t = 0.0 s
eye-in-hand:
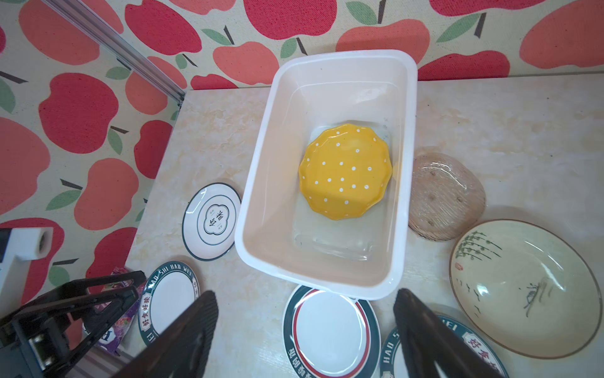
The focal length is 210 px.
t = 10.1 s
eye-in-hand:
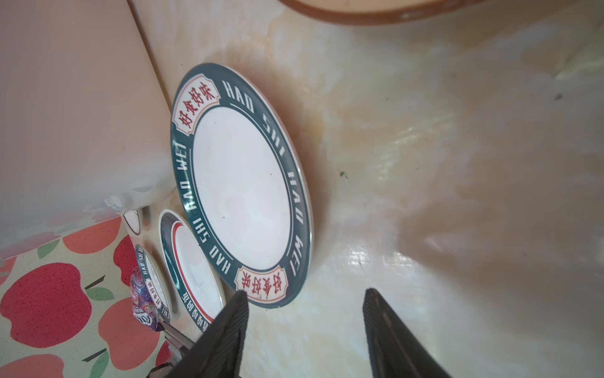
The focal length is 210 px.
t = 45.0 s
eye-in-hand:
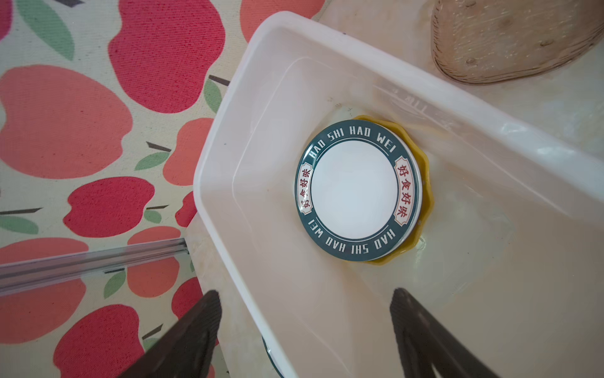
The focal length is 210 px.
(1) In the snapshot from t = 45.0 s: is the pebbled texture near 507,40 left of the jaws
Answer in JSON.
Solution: {"answer": false}
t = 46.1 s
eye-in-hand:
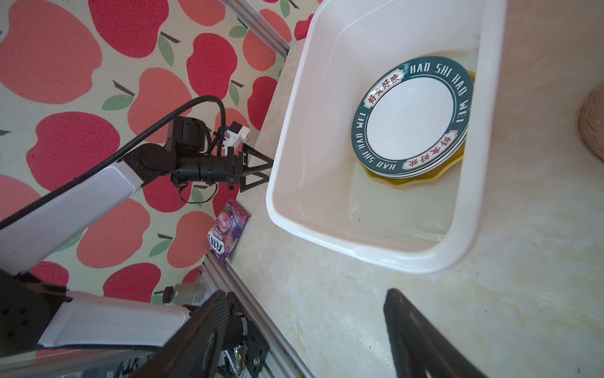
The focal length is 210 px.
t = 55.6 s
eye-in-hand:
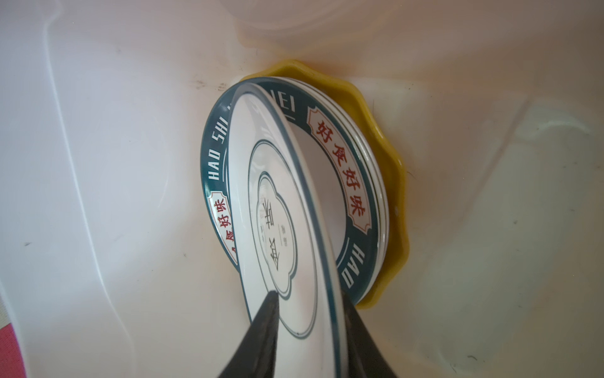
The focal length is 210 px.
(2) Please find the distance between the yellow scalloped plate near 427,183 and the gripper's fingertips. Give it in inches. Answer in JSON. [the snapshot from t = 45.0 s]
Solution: {"answer_in": 9}
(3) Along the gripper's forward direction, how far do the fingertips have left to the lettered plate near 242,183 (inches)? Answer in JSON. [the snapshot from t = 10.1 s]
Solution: {"answer_in": 4}
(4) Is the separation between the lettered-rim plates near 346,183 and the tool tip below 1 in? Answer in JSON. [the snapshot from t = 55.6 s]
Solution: {"answer": false}
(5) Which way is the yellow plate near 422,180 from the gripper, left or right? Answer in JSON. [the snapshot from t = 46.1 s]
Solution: {"answer": "right"}
